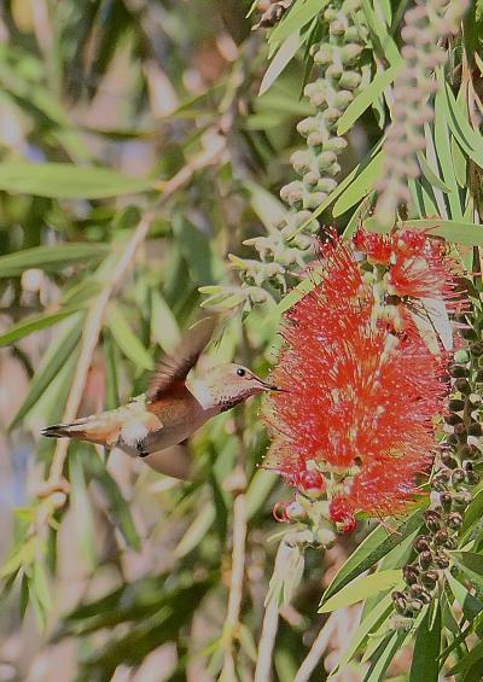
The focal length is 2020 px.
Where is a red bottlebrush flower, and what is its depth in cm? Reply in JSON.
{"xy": [353, 395], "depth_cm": 58.9}
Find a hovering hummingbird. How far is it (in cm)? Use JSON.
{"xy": [168, 402], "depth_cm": 73.0}
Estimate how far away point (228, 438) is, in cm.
91.1
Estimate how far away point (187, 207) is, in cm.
92.9
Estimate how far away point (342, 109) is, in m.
0.638
